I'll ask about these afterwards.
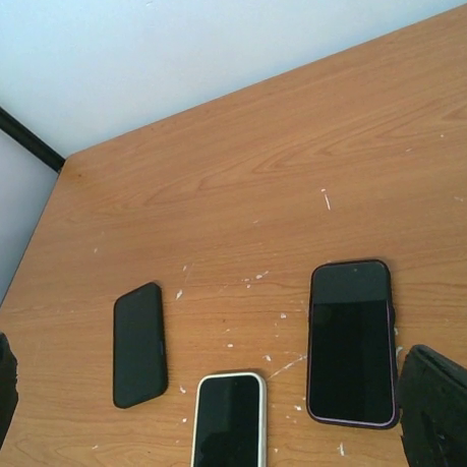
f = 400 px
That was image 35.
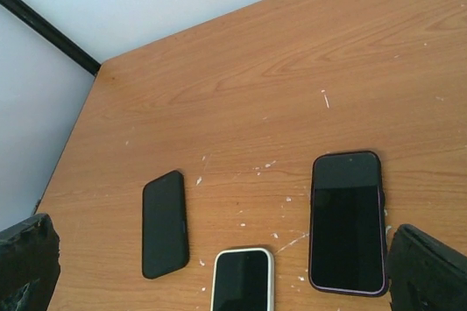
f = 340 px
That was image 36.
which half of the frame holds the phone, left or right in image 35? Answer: right
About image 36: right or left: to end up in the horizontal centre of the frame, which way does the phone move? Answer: left
